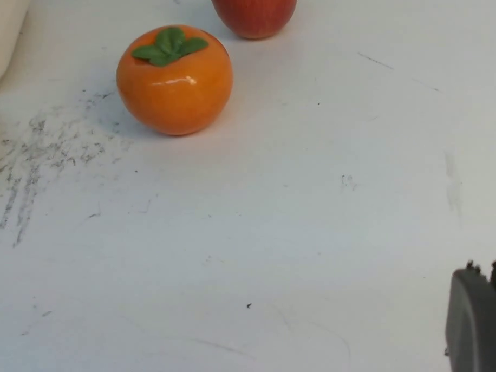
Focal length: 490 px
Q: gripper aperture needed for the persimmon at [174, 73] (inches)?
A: about 3.2 in
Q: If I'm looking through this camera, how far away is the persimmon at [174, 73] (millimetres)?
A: about 333 mm
